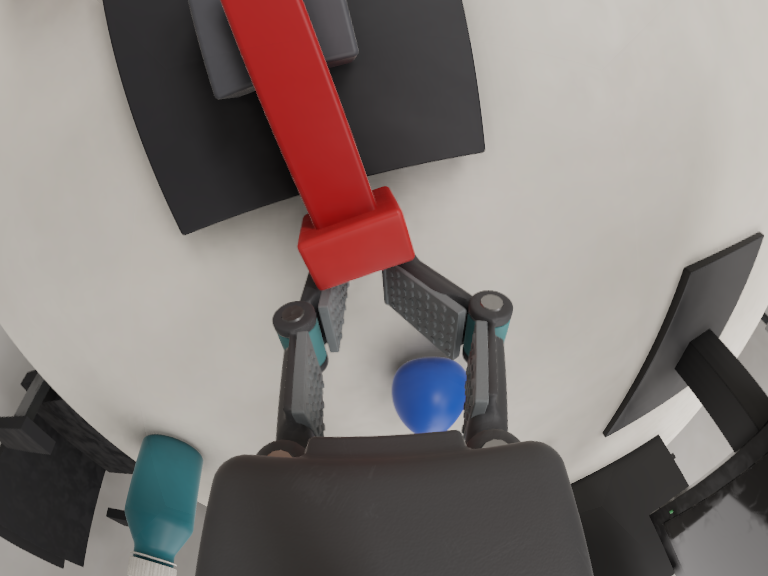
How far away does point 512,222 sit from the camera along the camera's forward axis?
0.568 ft

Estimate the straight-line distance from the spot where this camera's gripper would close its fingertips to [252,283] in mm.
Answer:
81

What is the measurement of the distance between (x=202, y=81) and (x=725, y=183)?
41.3 cm

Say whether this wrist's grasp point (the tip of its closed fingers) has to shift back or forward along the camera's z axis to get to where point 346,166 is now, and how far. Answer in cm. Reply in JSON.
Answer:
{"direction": "back", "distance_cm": 4.3}

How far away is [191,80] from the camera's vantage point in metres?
0.092

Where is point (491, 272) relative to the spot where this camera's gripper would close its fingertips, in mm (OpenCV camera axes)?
(67, -6, 55)

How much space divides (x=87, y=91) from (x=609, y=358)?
469 mm

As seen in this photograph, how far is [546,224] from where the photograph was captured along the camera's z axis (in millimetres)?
177

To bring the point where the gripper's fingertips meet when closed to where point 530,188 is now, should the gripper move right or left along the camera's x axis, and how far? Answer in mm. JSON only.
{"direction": "right", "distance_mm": 83}

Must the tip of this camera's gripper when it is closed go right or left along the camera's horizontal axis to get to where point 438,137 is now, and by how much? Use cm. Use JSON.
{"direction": "right", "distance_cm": 2.3}

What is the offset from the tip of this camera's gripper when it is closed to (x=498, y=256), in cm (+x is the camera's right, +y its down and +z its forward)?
(7.0, -1.5, 4.9)

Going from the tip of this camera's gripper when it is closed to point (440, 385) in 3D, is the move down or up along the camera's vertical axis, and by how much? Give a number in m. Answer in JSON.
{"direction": "down", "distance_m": 0.063}

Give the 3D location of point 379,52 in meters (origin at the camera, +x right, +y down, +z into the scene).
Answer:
(-0.002, -0.089, 0.100)

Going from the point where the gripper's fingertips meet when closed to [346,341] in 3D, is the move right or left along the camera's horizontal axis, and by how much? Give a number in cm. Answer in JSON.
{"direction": "left", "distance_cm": 2.4}

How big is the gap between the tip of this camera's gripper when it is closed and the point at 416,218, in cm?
4.6

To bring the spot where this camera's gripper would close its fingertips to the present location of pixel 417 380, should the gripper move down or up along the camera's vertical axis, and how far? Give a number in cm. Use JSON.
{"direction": "down", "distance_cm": 6.1}

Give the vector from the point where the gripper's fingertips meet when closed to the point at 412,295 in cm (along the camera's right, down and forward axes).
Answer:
(1.1, 0.6, -1.8)

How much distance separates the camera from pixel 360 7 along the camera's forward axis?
0.088 metres

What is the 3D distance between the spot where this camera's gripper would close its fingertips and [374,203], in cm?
4.2

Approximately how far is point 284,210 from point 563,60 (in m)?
0.167
